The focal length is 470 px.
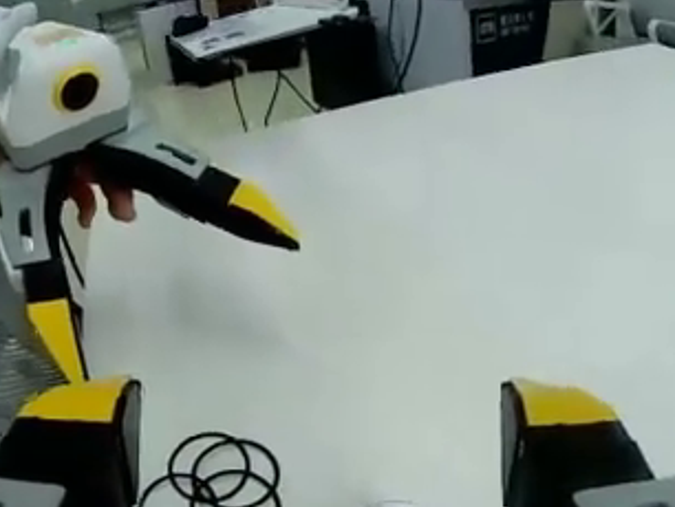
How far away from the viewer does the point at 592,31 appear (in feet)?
6.368

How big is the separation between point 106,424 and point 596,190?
42.7 cm

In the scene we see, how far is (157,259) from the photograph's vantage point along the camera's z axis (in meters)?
0.376

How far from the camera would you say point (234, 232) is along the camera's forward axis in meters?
0.270

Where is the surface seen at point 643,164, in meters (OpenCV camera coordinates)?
(0.327, -0.079, 0.417)

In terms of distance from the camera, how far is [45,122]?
194mm

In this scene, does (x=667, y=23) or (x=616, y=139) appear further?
(x=667, y=23)

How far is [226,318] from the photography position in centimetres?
31.4

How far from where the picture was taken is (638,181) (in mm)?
391

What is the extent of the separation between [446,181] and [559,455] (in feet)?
1.223

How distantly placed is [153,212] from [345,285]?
0.734 feet

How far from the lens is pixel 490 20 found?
1900 mm

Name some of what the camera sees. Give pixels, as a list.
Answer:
- rings [210, 492]

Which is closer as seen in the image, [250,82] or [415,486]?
[415,486]

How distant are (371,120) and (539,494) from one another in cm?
54.9

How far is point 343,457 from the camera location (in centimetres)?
22.2

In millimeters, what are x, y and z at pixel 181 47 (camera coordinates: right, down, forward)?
(-255, -331, 681)

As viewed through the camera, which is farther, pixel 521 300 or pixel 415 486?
pixel 521 300
